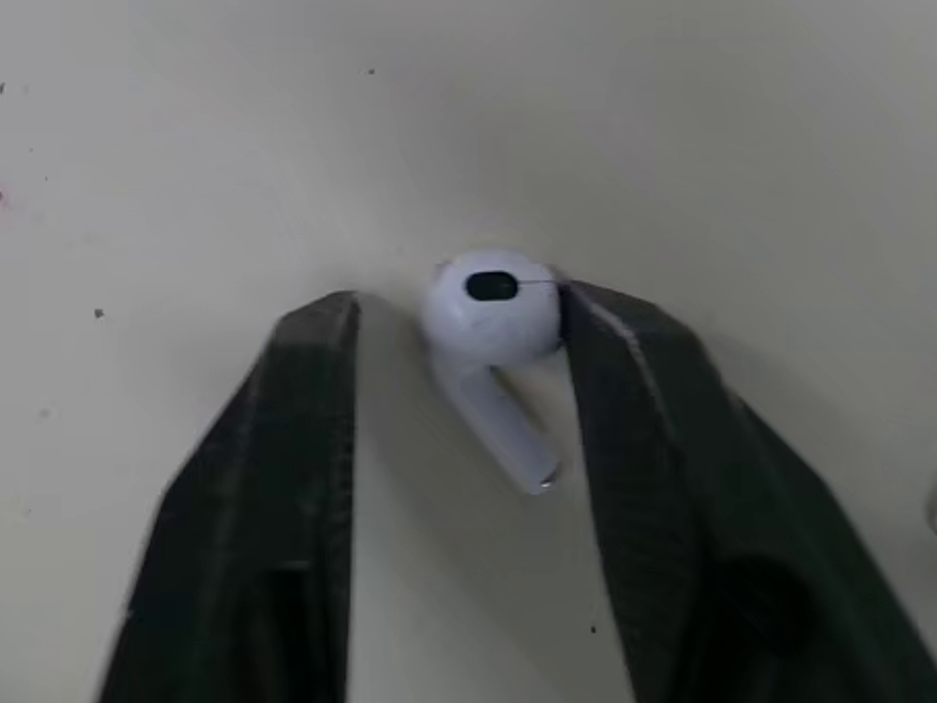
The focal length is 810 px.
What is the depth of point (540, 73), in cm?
10.3
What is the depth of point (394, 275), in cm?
10.5
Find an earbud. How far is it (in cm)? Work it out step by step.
Location: (495, 302)
Endpoints: (491, 250), (491, 452)
Span in the image = 452 - 250 = 202 px
Actual span ~ 2.5 cm
Distance from the camera = focal length * actual span / span in the image = 810 * 2.5 / 202 = 10.0 cm
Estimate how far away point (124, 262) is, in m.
0.11
